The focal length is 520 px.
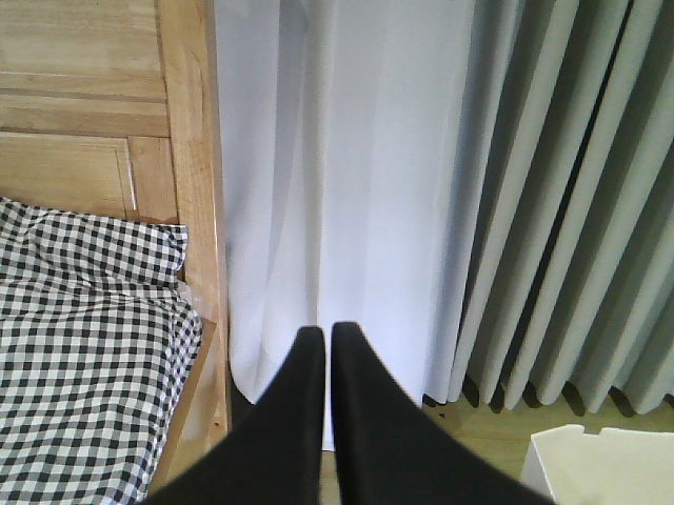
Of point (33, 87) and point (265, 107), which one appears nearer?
point (33, 87)

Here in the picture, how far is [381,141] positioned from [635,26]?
450 millimetres

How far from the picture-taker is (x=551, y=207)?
1.038 m

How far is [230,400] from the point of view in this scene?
1102mm

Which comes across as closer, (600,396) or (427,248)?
(427,248)

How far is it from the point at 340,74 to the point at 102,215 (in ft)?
1.456

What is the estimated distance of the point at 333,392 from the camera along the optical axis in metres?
0.105

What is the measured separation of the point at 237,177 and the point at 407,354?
18.90 inches

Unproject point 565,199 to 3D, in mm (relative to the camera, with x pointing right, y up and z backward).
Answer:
(474, 64, -1043)

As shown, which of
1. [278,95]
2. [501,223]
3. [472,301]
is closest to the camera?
[278,95]

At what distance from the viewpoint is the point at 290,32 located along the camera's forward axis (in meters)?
0.840

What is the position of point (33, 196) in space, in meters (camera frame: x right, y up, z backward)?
(-0.465, 0.056, -0.836)

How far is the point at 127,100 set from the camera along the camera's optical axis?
760 millimetres

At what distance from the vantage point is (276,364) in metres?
1.014

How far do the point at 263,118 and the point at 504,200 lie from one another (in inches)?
19.44

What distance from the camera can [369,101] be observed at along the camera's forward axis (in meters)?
0.858

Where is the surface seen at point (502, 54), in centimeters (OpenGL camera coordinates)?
(29.8, 29.9, -88.6)

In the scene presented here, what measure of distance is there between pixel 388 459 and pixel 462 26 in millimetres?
841

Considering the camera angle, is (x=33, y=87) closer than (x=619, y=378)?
Yes

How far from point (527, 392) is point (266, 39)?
1107mm

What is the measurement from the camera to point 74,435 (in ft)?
1.907

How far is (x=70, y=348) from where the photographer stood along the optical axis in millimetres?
666

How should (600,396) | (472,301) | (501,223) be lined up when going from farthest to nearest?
(600,396), (472,301), (501,223)
